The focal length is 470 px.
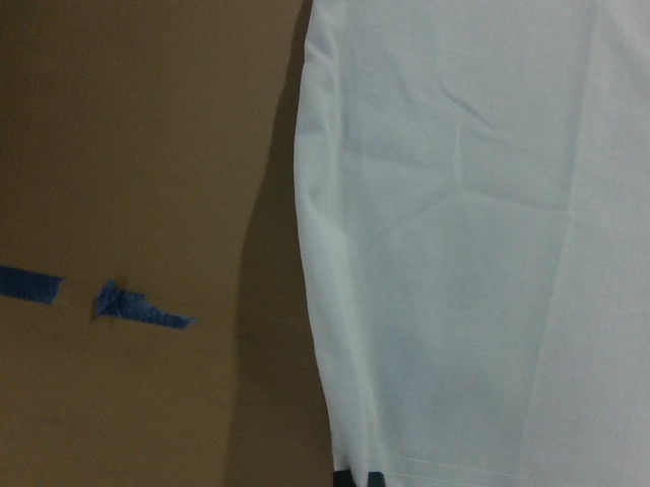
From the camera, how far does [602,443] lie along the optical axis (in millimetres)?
224

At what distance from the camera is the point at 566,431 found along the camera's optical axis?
0.22 meters

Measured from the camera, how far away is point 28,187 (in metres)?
0.17

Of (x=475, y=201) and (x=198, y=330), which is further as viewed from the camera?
(x=475, y=201)

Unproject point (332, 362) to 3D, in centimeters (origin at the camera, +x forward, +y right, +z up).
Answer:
(17.0, 0.3, -4.2)

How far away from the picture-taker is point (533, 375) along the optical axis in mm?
216

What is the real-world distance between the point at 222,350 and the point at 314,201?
69mm

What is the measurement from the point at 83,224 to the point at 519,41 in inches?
8.04

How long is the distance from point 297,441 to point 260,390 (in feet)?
0.09

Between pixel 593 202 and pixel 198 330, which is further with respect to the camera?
pixel 593 202

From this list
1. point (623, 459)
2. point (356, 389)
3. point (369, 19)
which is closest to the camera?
point (356, 389)

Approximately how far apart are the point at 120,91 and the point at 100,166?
30mm

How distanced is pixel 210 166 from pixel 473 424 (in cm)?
15.7

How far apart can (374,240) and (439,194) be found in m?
0.04

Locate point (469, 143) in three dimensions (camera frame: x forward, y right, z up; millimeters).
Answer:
(211, 64, 46)

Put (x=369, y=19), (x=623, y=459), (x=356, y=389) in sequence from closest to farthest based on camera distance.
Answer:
(x=356, y=389) < (x=369, y=19) < (x=623, y=459)

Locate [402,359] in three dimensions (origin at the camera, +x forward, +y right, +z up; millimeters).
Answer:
(200, 33, -48)

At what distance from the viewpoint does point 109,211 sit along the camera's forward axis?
0.18 m

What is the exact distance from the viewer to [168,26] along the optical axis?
0.598 feet

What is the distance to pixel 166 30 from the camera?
182 millimetres

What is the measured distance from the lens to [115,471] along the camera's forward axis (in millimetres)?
173

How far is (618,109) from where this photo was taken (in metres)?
0.23

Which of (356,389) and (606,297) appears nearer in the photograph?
(356,389)
